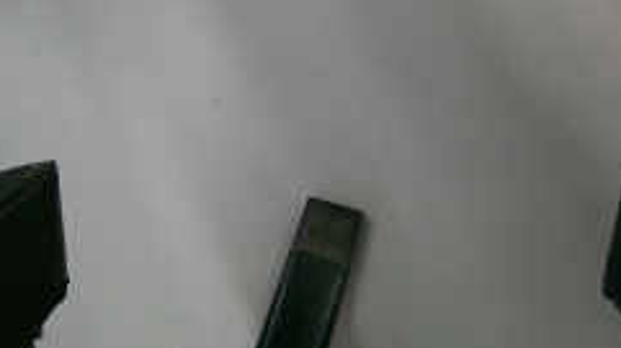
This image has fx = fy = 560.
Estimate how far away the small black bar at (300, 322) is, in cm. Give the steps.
Real size: about 1.6 cm
Edges: (269, 312), (330, 333)
Size in pixels = sqrt((330 - 269)^2 + (333 - 312)^2) = 65 px
Distance = focal length * real size / size in pixels = 560 * 1.6 / 65 = 13.8 cm
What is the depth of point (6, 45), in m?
0.191
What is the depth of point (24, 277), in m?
0.076
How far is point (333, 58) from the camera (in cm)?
17.7
